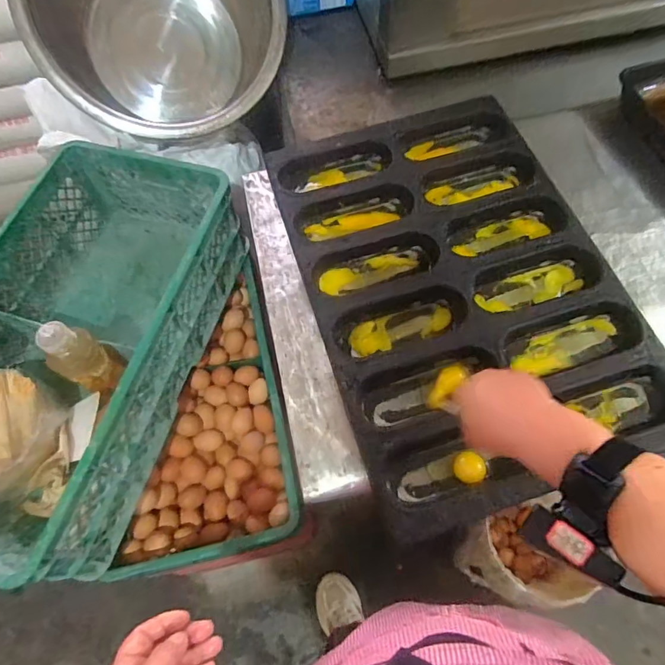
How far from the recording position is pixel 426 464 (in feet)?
1.885

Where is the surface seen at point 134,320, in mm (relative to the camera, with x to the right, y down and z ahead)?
(-370, -22, 888)

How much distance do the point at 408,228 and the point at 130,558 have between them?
688 millimetres

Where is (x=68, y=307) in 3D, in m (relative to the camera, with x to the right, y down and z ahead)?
(-0.506, -0.049, 0.911)

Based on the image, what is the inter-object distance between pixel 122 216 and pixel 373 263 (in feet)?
1.926

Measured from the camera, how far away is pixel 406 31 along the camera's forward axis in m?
0.819

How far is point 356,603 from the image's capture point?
110.8 centimetres

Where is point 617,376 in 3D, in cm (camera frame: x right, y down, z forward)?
(35.5, 5.5, 58.4)

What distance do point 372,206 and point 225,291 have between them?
34.0 cm

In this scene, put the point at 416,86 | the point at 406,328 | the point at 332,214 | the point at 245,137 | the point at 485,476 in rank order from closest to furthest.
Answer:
1. the point at 485,476
2. the point at 406,328
3. the point at 332,214
4. the point at 416,86
5. the point at 245,137

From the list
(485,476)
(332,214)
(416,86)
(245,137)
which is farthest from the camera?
(245,137)

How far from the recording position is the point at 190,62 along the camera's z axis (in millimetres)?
1061

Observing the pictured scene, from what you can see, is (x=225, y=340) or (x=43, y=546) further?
(x=225, y=340)

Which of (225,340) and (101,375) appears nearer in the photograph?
(101,375)

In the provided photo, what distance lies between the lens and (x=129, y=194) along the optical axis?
93.0 centimetres

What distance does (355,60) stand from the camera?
36.67 inches

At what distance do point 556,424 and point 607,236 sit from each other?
46.8cm

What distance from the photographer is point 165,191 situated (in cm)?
89.3

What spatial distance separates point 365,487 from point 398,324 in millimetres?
222

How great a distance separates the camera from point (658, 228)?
70.9 cm

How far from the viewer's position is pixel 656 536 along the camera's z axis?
305 mm

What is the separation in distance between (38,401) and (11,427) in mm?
77

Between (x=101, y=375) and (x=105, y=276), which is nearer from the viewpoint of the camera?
(x=101, y=375)
